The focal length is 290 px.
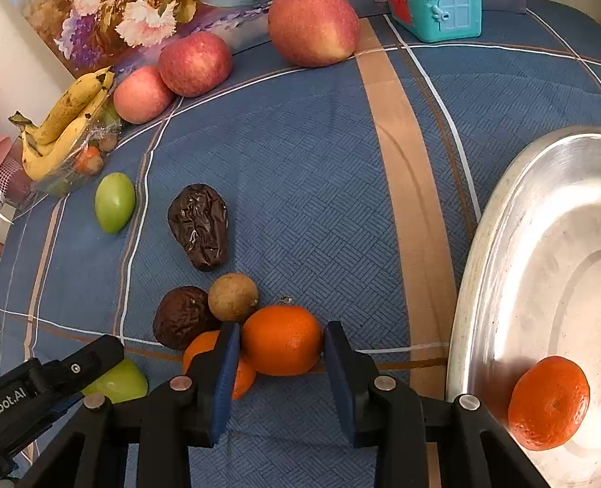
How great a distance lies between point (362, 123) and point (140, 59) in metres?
0.306

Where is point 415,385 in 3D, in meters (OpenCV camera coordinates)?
(0.052, 0.062, 0.110)

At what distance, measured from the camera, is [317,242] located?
0.493 ft

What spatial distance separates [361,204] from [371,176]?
0.058ft

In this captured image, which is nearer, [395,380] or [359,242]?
[395,380]

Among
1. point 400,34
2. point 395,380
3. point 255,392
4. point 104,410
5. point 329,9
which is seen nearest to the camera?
point 104,410

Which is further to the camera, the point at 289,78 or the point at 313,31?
the point at 289,78

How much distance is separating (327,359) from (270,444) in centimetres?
6.2

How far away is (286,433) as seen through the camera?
4.68 inches

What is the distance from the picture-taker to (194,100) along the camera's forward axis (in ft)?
0.848

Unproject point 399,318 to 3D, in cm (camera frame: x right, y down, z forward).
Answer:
(4.6, 3.4, 12.4)

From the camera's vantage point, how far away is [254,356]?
115 mm

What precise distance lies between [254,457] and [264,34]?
0.373m

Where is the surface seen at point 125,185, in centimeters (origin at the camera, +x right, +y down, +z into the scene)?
(-14.8, -5.2, 21.1)

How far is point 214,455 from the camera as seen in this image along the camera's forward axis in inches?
4.84

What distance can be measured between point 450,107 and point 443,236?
8.7cm

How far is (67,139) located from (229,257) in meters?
0.279

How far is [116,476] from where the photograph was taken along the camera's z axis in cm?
4.4

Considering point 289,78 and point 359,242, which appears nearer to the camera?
point 359,242

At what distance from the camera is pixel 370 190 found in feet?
0.488

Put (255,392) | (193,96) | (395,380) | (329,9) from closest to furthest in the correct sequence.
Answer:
(395,380), (255,392), (329,9), (193,96)

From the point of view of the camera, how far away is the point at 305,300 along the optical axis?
14.2cm

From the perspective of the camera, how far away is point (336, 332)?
0.350ft
